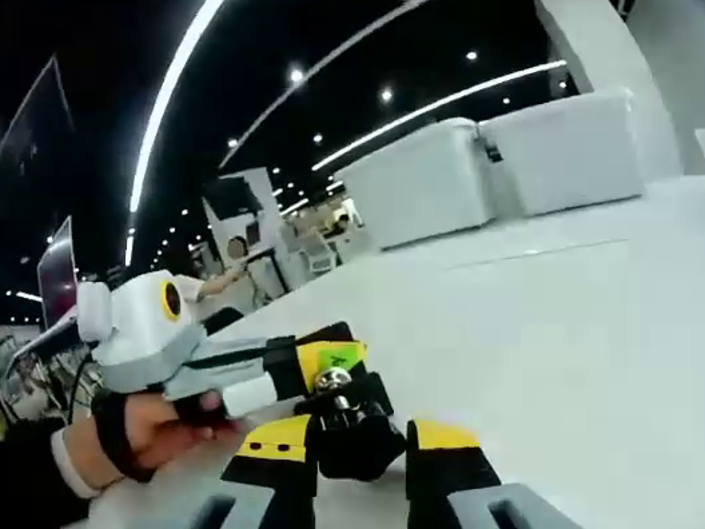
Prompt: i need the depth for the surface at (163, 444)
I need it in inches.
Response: 5.3

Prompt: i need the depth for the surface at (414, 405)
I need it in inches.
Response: 5.8

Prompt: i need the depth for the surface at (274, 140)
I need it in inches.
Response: 173.4

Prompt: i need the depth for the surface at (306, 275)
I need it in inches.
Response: 134.7

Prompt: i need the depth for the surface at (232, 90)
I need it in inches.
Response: 105.3

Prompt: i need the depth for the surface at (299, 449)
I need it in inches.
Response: 2.9

